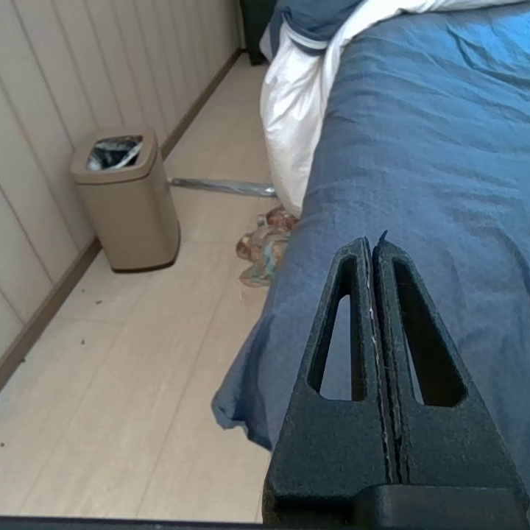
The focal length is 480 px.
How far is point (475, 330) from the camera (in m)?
0.337
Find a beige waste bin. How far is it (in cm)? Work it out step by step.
Location: (126, 193)
Endpoints: (107, 129), (143, 269)
Size in the image = √((143 − 107)² + (269 − 129)²) = 145 px
Physical size ≈ 30.6 cm
Distance = focal length × physical size ÷ size in the image = 480 × 30.6 ÷ 145 = 101.3 cm
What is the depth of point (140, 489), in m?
0.725
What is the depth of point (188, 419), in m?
0.802
